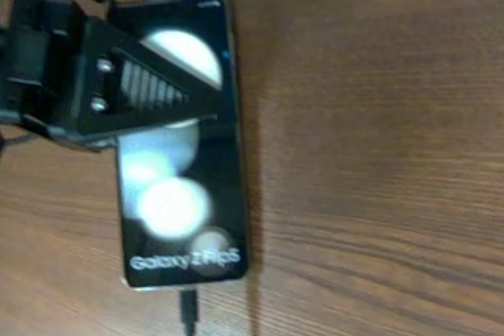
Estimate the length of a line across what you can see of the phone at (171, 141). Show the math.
Physical span ≈ 6.9 cm
Edges: (117, 145), (239, 137)
Span in pixels = √((239 − 117)² + (145 − 137)²) = 122 px
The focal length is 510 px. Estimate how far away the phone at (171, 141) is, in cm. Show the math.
Depth = focal length × physical span / span in pixels = 510 × 6.9 / 122 = 28.8 cm
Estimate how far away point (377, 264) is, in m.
0.24
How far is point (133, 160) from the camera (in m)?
0.29
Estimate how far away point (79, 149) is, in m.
0.31
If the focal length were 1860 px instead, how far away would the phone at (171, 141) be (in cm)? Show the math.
Depth = focal length × physical span / span in pixels = 1860 × 6.9 / 122 = 105.2 cm
